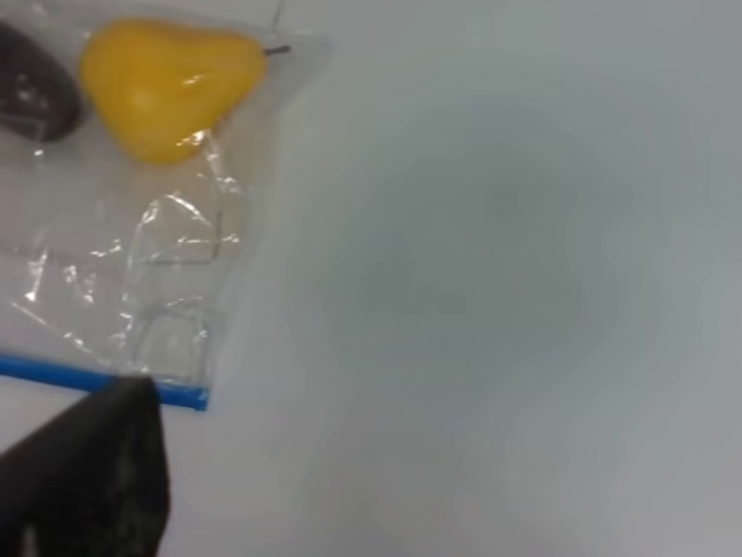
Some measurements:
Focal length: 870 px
In image terms, is the blue strip at (185, 397) left of the end effector? yep
distance left right from fingers to the yellow produce at (161, 80)? left: 16.3 cm
What's the approach distance from the fingertips to the blue strip at (185, 397)? ~24.8 cm
After going 25 cm forward, am I still short of the yellow produce at (161, 80)? yep
